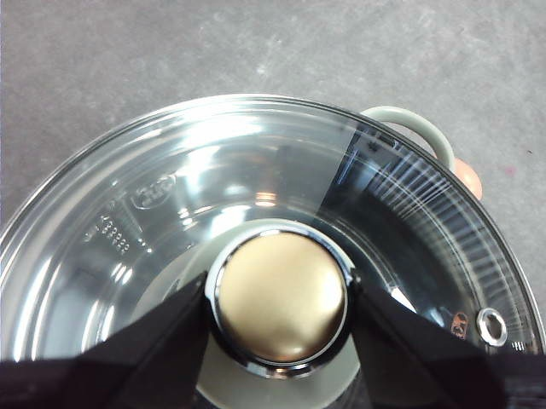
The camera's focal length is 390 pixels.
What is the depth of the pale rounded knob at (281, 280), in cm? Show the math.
Real size: about 3.5 cm
Endpoints: (281, 233), (281, 362)
Size in the image = 362 - 233 = 129 px
Distance = focal length * real size / size in the image = 390 * 3.5 / 129 = 10.6 cm
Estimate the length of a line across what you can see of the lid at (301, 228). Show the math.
Real size: about 23.1 cm
Endpoints: (7, 228), (496, 228)
Size in the image = 496 - 7 = 489 px
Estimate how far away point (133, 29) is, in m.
0.412
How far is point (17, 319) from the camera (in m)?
0.168
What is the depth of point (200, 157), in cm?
22.1
